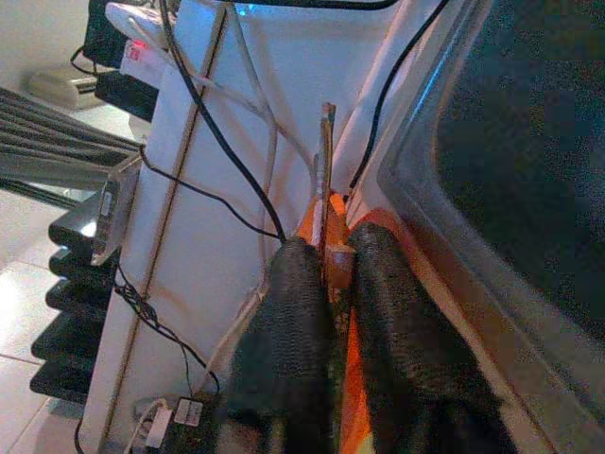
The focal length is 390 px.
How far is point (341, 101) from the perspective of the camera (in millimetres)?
419

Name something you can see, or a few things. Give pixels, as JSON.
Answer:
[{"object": "thin wooden chopstick", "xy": [326, 161]}]

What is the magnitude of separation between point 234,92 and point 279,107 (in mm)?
49

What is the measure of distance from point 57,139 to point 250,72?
93.6 centimetres

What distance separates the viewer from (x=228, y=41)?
0.379m

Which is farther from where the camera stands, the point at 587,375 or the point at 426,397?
the point at 587,375

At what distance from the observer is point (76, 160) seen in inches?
41.66

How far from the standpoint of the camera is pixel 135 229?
46.9cm

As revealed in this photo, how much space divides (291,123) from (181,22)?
0.144 metres

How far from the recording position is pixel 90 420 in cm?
67.9

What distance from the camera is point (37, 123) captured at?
107.6 cm

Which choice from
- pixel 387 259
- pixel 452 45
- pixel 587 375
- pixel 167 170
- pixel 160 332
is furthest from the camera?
pixel 160 332

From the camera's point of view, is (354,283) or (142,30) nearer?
(354,283)

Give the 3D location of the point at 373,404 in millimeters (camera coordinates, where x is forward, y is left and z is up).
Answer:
(67, -12, -31)

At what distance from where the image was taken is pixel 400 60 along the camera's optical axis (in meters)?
0.390

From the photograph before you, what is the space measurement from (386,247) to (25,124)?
1280 mm

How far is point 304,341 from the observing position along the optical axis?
0.061 metres

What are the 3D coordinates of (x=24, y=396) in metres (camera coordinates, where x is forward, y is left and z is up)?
(0.749, 0.549, -0.328)
